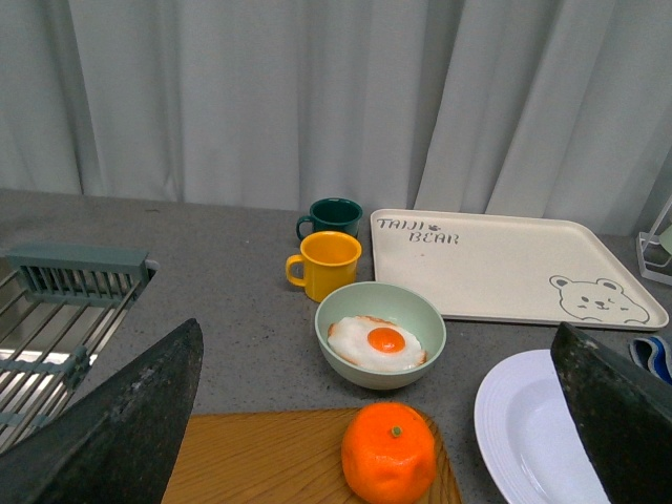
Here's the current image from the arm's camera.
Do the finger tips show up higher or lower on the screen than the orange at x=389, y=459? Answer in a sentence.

The finger tips are higher in the image.

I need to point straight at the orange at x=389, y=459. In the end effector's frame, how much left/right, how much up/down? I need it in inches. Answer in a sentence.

The sideways and vertical offset from the gripper's axis to the orange at x=389, y=459 is 1.2 in right and 8.0 in down.

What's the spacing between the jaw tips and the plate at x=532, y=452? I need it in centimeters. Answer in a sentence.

The straight-line distance between the gripper tips and the plate at x=532, y=452 is 35.5 cm.

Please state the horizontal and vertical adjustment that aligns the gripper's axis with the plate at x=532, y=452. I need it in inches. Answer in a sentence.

The in-plane displacement from the gripper axis to the plate at x=532, y=452 amounts to 6.7 in right and 10.6 in down.

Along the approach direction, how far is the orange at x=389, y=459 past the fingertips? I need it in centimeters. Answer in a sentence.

Depth-wise, along the approach, the orange at x=389, y=459 lies in front of the fingers by 10.9 cm.

